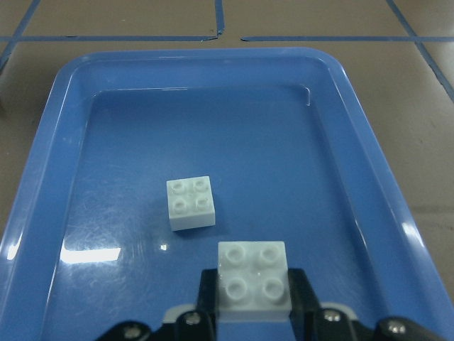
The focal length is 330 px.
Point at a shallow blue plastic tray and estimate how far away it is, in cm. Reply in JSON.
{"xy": [267, 121], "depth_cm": 31.0}
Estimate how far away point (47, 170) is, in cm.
23.8
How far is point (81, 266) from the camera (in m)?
0.223
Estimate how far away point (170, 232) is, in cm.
23.9
